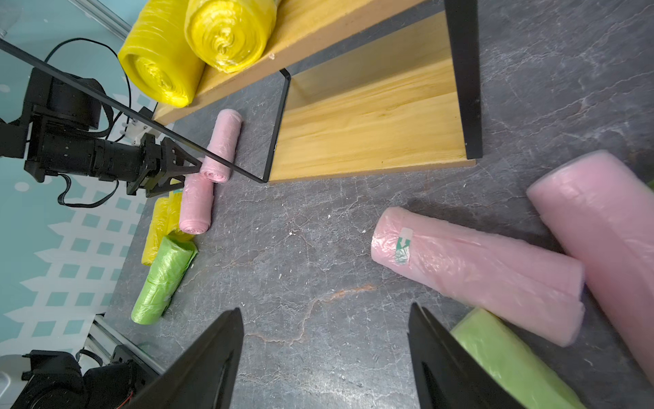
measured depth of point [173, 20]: 17 cm
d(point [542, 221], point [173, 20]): 32 cm
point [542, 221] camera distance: 18 cm
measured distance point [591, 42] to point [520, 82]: 5 cm
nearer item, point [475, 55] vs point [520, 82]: point [475, 55]
